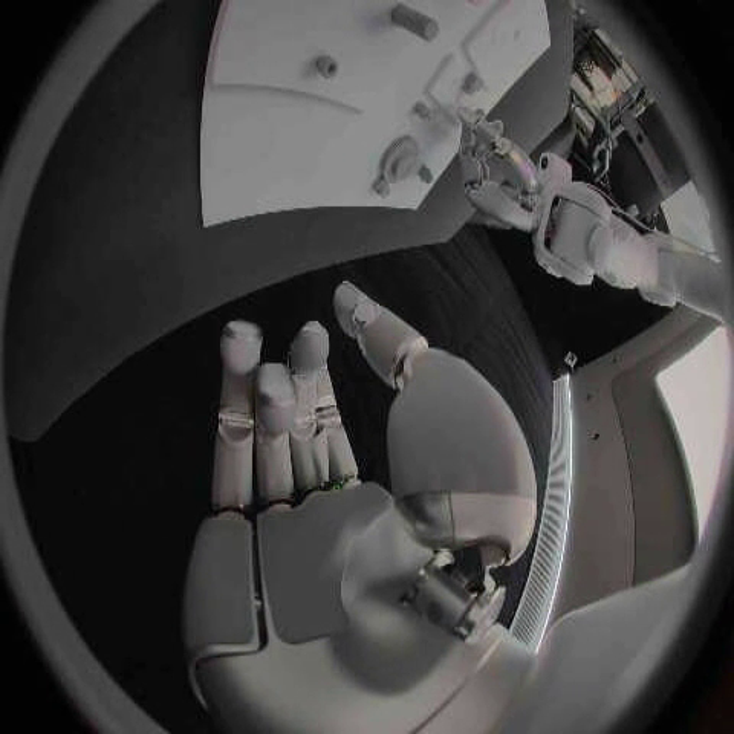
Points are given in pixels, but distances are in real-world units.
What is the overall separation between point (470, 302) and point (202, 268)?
1.678m

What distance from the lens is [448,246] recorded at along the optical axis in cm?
147.3

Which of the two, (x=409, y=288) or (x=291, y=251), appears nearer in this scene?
(x=291, y=251)

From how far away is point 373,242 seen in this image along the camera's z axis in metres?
0.408

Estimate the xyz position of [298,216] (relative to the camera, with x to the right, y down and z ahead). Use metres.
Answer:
(-0.080, -0.152, 0.227)

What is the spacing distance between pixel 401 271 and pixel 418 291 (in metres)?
0.139

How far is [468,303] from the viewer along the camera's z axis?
144.6 cm

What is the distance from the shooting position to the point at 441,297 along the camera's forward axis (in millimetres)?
1274

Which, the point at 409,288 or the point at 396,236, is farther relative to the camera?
the point at 409,288

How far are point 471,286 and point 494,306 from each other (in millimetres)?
394

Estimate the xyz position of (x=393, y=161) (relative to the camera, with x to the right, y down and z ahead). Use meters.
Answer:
(0.041, -0.211, 0.213)

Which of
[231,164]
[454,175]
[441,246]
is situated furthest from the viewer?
[441,246]

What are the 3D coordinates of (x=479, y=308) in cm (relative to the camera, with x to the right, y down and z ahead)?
(98.2, -38.4, 152.6)

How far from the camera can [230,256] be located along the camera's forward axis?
0.657ft

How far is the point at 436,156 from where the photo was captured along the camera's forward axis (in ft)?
0.856

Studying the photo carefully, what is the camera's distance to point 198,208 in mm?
129

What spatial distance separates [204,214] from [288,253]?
0.144m

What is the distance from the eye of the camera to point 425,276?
1242 mm

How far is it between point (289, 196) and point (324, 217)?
0.078 metres

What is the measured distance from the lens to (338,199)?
9.40 inches

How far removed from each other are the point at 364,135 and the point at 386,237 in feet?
0.853

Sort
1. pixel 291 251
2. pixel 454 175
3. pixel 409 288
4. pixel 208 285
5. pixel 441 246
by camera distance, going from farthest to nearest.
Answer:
pixel 441 246, pixel 409 288, pixel 454 175, pixel 291 251, pixel 208 285
